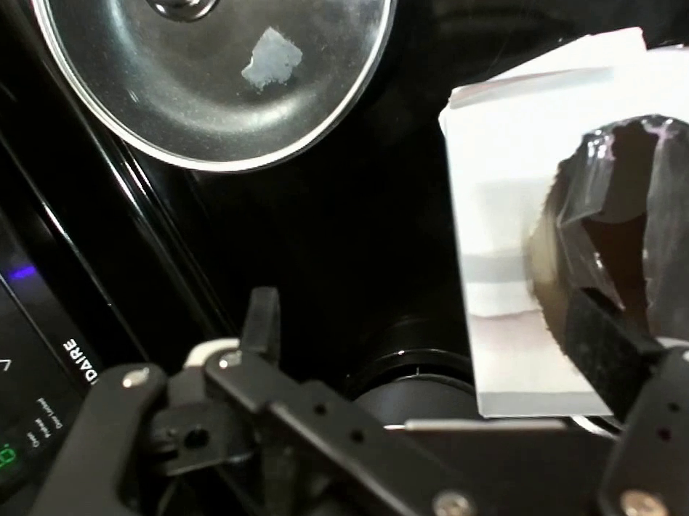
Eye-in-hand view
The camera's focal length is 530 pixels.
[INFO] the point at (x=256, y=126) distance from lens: 17.1 inches
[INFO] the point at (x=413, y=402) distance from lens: 19.3 inches
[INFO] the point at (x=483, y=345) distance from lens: 7.8 inches
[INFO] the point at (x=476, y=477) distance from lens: 3.3 inches
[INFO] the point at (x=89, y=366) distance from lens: 15.1 inches
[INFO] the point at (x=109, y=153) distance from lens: 19.1 inches
